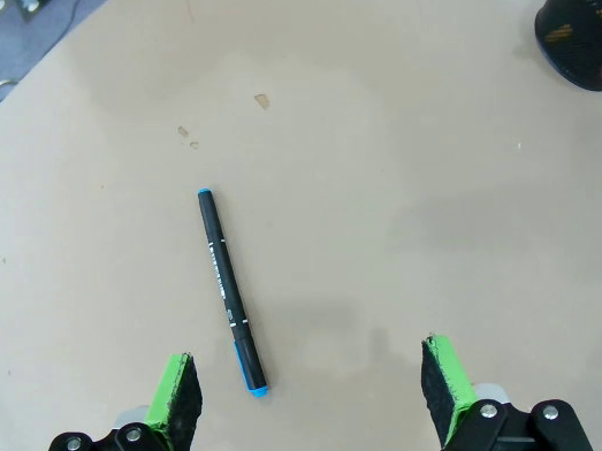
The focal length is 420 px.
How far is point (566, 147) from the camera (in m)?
0.227
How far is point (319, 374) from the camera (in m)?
0.239
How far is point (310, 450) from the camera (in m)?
0.234
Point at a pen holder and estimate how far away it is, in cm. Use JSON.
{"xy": [594, 33], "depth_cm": 17.9}
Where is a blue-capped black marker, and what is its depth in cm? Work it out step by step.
Position in the image: (246, 350)
Edge pixels: (200, 190), (259, 396)
Size in pixels = sqrt((259 - 200)^2 + (396 - 190)^2) = 214 px
True size ≈ 13.0 cm
Depth = focal length * true size / size in pixels = 420 * 13.0 / 214 = 25.5 cm
